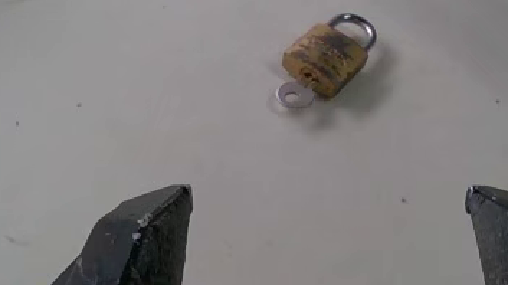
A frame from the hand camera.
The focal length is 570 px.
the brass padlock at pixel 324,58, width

2.5 cm

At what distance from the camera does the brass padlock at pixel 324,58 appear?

Somewhere near 20.7 cm.

